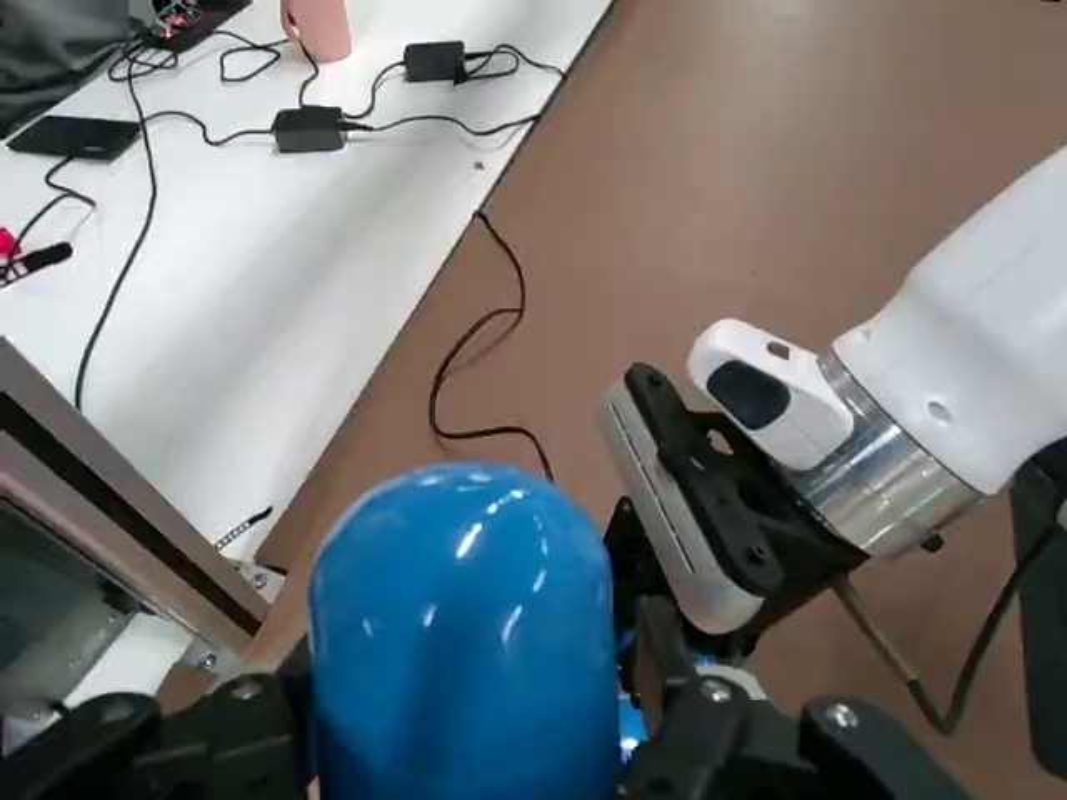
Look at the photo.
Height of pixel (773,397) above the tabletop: 233 mm
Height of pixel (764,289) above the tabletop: 0 mm
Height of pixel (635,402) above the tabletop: 221 mm
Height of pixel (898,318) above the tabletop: 256 mm
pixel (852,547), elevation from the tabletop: 190 mm
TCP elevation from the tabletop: 286 mm
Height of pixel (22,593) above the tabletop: 55 mm
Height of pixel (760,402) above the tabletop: 230 mm
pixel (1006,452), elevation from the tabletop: 235 mm
